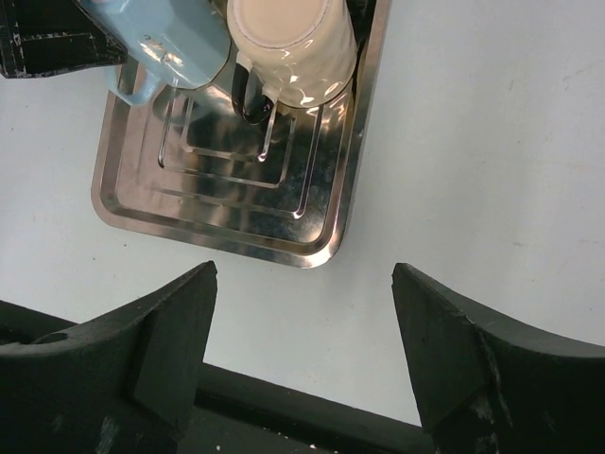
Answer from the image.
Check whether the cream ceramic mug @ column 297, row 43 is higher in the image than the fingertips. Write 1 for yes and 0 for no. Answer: 1
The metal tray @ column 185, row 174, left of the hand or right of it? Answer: left
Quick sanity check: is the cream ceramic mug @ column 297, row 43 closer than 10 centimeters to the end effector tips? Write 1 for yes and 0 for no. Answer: 0
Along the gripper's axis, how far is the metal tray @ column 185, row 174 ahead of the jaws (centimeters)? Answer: 18.5
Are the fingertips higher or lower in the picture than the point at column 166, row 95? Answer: lower
